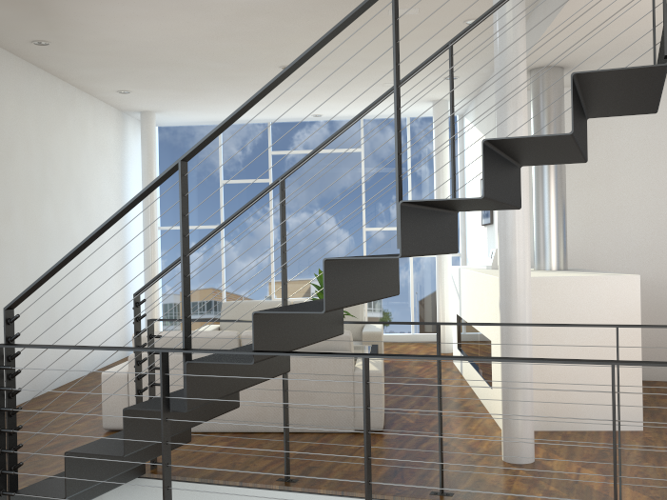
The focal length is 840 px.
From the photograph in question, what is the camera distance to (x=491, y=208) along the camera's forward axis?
3114 mm

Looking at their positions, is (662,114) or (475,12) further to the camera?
(662,114)

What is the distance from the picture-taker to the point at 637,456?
162 inches

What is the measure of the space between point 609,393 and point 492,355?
2.24 ft

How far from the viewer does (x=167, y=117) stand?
864 cm

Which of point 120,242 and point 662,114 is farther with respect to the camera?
point 120,242

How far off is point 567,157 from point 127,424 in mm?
1790

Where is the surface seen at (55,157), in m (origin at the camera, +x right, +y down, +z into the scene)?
(-2.15, -0.72, 6.43)

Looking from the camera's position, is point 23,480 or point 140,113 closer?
point 23,480

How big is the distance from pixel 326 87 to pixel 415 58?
120 cm

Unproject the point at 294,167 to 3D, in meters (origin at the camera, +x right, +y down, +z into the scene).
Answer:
(-0.17, -0.35, 3.56)

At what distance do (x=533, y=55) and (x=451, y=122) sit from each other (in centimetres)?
227

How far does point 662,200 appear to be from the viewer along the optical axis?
628cm

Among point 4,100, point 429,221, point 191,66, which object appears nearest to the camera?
point 429,221

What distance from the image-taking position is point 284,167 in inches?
362

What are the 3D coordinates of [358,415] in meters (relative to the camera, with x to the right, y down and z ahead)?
(0.14, 0.91, 4.67)

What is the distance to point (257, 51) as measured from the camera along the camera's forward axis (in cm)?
588

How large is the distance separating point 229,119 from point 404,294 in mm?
6599

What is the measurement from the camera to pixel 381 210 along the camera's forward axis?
916 cm

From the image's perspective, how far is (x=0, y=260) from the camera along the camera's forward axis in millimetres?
5429

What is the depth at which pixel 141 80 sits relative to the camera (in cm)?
672

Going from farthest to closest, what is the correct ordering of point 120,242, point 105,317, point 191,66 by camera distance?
point 120,242
point 105,317
point 191,66

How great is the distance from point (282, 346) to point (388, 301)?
6.30 meters
